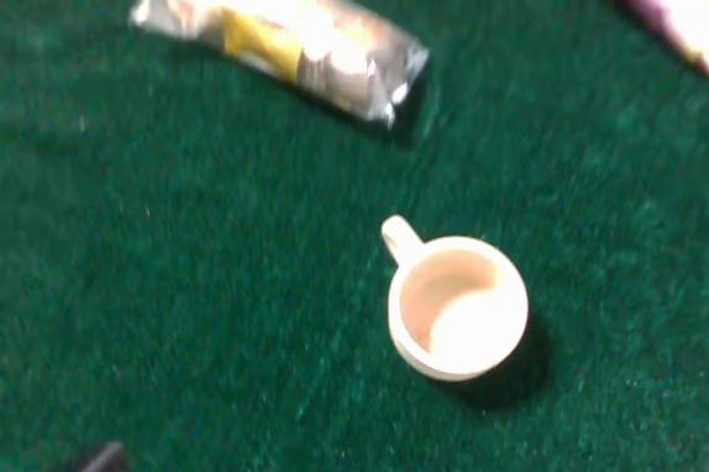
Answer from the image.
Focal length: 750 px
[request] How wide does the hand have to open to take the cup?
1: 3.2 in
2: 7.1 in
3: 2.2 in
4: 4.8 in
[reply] 3
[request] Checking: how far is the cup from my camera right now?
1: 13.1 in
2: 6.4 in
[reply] 1
